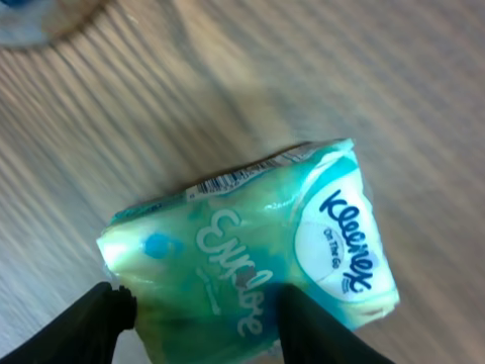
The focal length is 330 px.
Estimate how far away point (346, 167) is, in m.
0.091
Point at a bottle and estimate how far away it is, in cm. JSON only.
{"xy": [11, 23], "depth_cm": 9.0}
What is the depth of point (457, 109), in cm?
10.7
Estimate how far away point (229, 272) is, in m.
0.090
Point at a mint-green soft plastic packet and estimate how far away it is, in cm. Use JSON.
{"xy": [271, 225], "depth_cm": 9.0}
